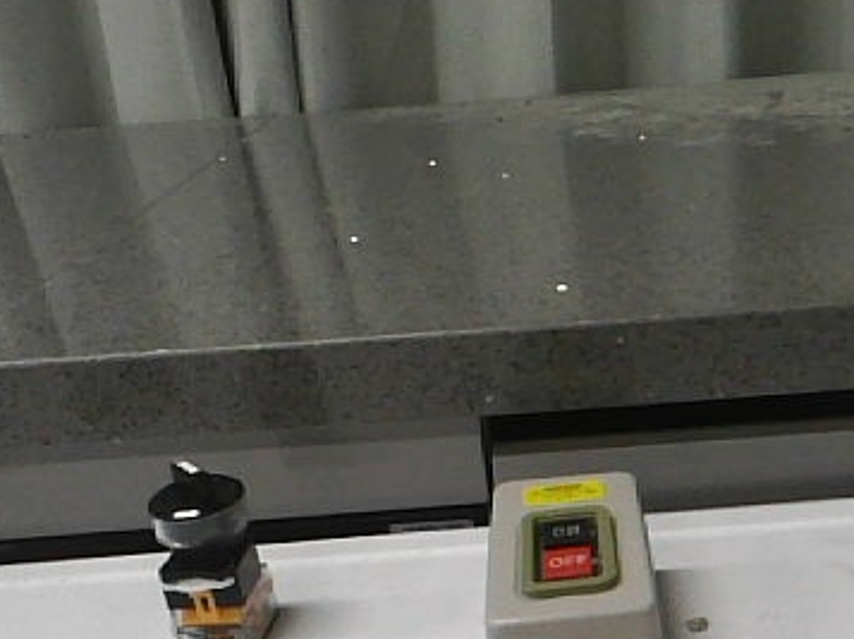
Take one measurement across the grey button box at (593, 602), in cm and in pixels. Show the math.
True span ≈ 5.6 cm
Edges: (486, 611), (658, 598)
Span in pixels = √((658 − 486)² + (611 − 598)²) = 172 px
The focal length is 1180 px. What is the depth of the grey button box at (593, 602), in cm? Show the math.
Depth = focal length × true span / span in pixels = 1180 × 5.6 / 172 = 38.4 cm
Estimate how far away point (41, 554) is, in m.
0.540
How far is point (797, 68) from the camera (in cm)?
106.3
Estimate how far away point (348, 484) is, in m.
0.534
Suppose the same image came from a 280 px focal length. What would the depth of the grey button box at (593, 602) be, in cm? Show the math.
Depth = focal length × true span / span in pixels = 280 × 5.6 / 172 = 9.1 cm
